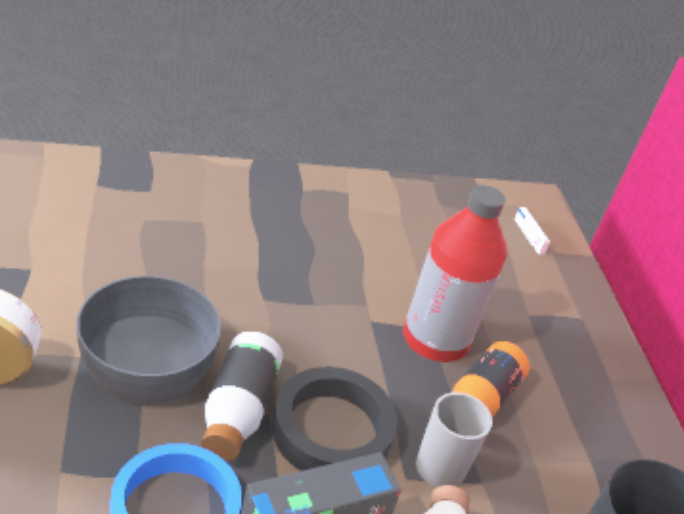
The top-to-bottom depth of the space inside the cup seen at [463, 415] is 65 mm.
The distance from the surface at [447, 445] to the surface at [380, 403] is 82 mm.
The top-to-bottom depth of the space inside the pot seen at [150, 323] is 41 mm.
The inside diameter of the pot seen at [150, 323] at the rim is 113 mm.
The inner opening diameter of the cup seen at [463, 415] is 42 mm.
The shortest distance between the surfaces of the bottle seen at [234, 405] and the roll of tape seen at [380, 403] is 6 mm.
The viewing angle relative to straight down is 51°.
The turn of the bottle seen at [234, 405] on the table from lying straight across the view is 79°.
